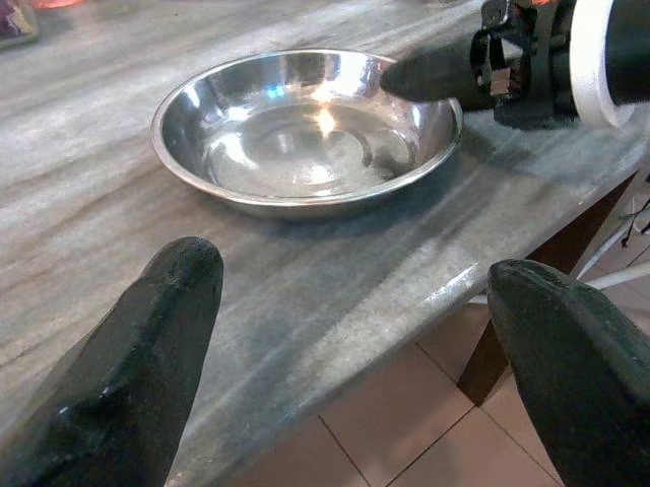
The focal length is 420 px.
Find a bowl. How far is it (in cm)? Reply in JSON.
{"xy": [296, 141], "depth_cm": 22.8}
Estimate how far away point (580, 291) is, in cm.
7.6
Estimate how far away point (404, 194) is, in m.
0.197
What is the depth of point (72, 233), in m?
0.181
